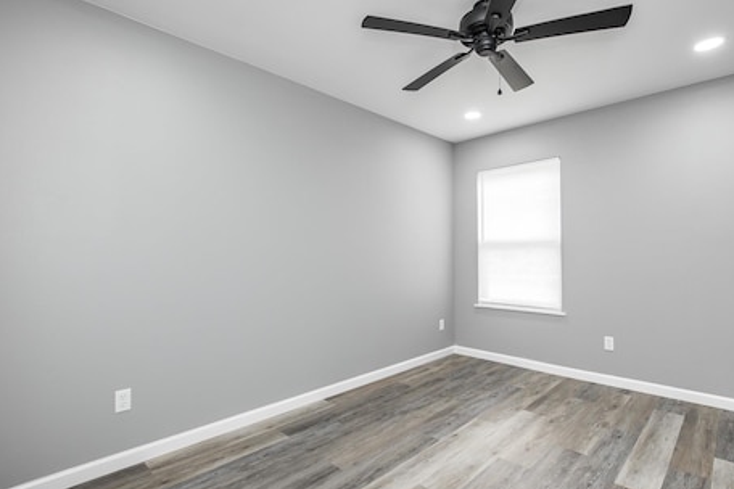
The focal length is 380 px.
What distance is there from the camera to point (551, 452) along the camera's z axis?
2160mm

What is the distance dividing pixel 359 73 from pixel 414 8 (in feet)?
2.65

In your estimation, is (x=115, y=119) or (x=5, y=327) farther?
(x=115, y=119)

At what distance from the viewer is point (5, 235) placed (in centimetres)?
196

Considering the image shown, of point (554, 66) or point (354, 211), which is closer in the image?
point (554, 66)

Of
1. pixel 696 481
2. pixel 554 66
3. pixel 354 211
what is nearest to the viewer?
pixel 696 481

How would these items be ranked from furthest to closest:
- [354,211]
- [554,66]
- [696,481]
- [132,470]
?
1. [354,211]
2. [554,66]
3. [132,470]
4. [696,481]

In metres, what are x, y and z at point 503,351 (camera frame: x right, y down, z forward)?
(1.50, 1.18, 4.01)

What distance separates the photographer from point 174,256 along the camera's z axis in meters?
2.45

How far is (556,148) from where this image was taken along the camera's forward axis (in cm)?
370

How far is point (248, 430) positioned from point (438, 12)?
114 inches

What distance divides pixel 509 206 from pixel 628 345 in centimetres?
176

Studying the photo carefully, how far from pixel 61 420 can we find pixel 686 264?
4.28 metres

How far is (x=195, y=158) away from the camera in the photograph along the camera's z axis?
256cm

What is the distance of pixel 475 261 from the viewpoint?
14.2ft

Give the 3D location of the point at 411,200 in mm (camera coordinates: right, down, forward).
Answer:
(493, -456, 4052)

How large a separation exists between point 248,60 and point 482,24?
1664mm

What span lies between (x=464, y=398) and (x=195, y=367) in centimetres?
205

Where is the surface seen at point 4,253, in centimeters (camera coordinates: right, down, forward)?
(-170, 5, 195)

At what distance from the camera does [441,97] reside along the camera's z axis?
10.8 feet

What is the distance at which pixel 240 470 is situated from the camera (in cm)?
214

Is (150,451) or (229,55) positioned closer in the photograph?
(150,451)

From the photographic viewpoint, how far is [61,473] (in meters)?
2.01
